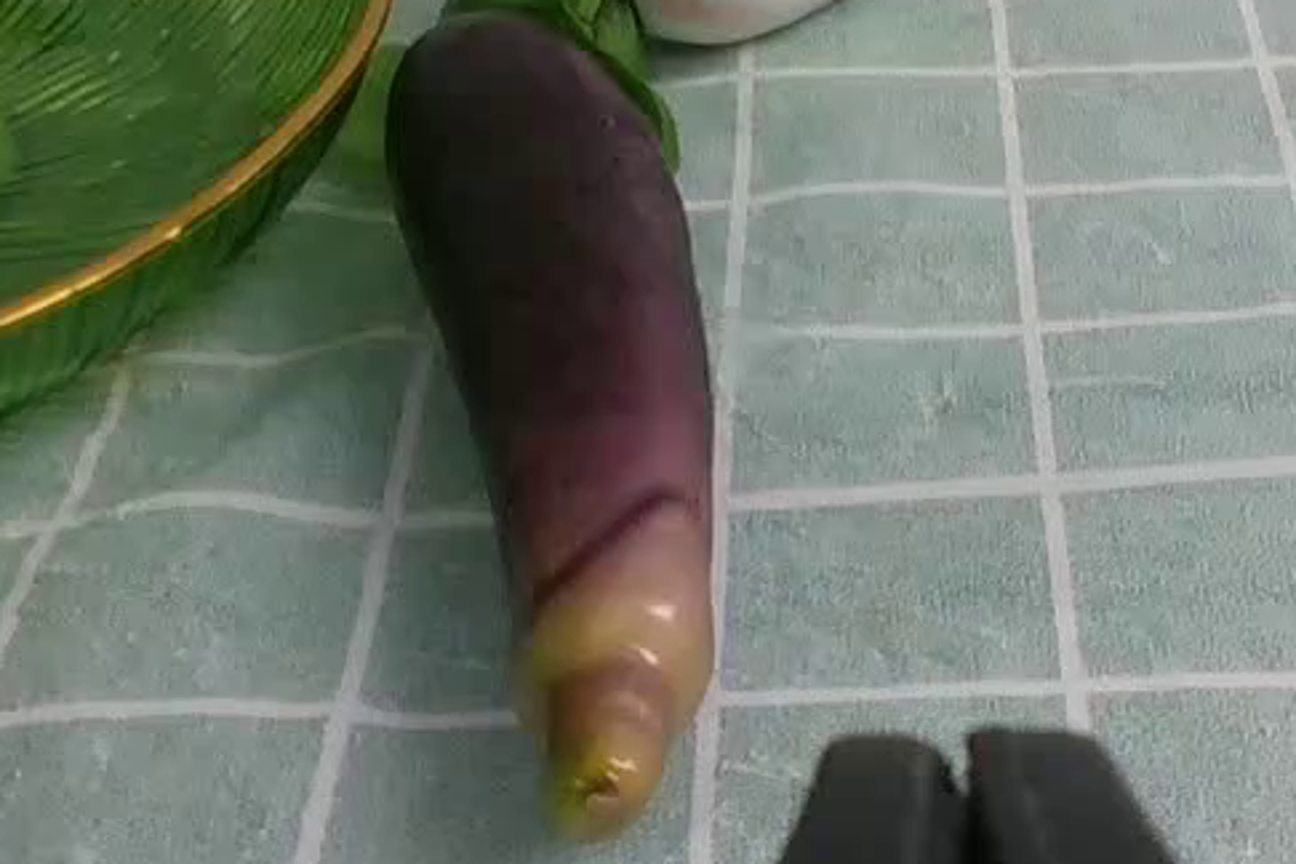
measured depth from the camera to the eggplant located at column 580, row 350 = 33 cm
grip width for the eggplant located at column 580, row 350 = 3 cm
